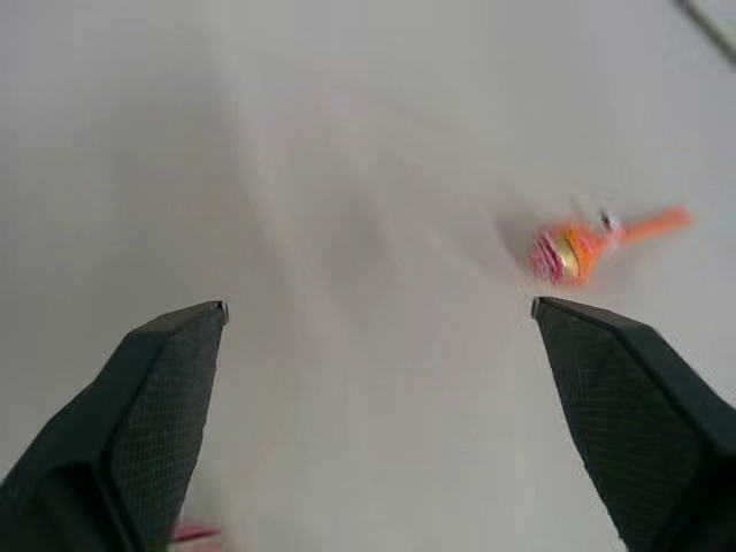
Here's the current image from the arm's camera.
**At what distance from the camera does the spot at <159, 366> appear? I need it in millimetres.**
about 68 millimetres

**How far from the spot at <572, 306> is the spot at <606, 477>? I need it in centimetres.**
about 3 centimetres

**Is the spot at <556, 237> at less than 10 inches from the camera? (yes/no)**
yes

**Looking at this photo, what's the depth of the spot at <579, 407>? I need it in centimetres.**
about 8 centimetres

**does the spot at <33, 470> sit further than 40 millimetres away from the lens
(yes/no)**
yes

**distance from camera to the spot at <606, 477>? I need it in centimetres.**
about 7 centimetres

